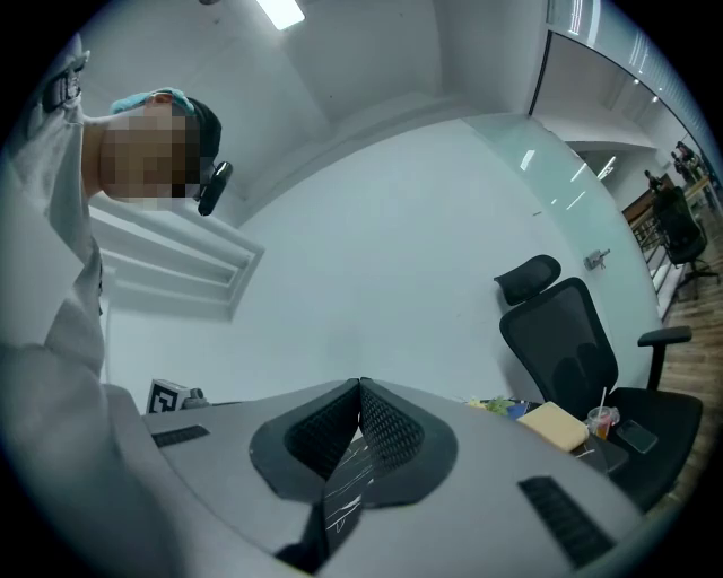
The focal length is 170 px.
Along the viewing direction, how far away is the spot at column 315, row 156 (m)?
1.509 meters.

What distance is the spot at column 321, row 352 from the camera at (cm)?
92.3 centimeters.

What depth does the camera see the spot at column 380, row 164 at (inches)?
42.8 inches.

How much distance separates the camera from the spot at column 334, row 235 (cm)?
105.7 centimeters.

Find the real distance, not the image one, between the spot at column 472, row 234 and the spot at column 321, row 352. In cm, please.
106.8 centimeters.

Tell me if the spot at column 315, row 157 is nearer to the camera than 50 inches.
No.

